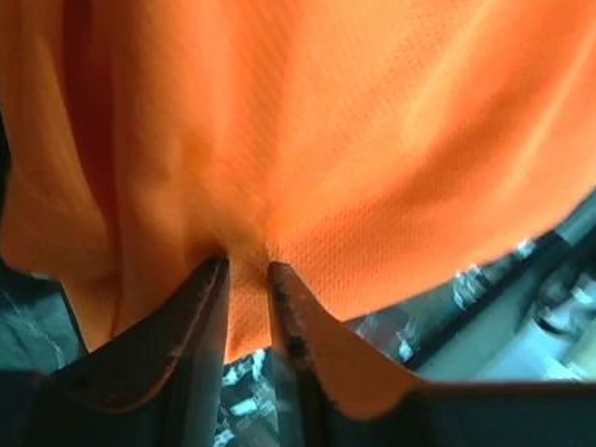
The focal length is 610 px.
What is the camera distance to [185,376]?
0.09 m

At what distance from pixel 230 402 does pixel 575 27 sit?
0.529 ft

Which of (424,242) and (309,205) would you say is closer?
(309,205)

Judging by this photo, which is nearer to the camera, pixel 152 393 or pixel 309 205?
pixel 152 393

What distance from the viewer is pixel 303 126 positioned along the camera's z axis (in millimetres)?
130

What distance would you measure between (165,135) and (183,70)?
12 mm

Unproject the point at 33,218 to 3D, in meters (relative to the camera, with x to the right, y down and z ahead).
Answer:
(-0.045, -0.001, 0.099)

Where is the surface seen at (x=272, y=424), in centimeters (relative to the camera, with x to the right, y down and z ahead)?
(-1.1, 8.2, 25.1)

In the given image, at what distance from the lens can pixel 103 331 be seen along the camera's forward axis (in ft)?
0.42

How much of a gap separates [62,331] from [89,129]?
5.3 cm

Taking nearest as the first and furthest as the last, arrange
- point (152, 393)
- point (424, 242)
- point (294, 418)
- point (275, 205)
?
point (152, 393) → point (294, 418) → point (275, 205) → point (424, 242)

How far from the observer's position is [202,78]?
0.10 meters

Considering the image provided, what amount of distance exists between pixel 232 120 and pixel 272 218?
32mm

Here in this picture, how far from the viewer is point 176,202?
0.11m

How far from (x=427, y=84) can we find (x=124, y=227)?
85 mm

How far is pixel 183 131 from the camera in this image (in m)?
0.11

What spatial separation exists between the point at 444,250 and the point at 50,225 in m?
0.12

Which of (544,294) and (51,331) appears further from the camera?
(544,294)

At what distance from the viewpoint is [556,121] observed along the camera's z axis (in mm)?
199

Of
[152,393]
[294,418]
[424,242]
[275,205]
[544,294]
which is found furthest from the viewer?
[544,294]

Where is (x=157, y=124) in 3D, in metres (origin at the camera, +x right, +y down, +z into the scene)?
(-0.024, -0.017, 0.102)

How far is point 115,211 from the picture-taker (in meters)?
0.11

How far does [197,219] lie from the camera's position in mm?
122
